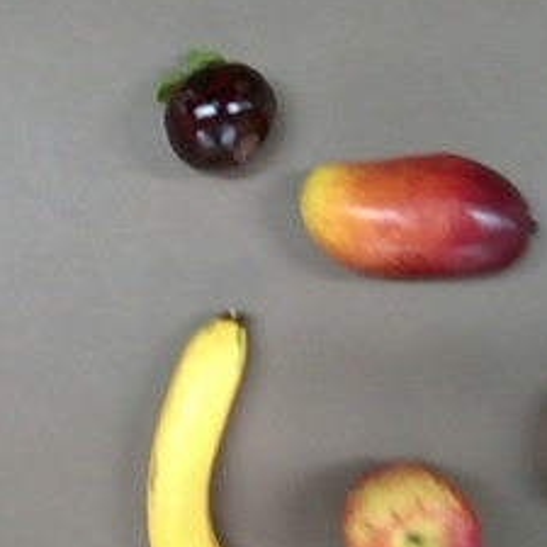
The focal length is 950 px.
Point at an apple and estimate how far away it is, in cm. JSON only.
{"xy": [412, 531], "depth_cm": 48.9}
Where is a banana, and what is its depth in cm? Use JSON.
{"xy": [200, 485], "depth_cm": 53.3}
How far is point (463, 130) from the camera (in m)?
0.53
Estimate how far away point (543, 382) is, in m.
0.54
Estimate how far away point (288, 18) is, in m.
0.54
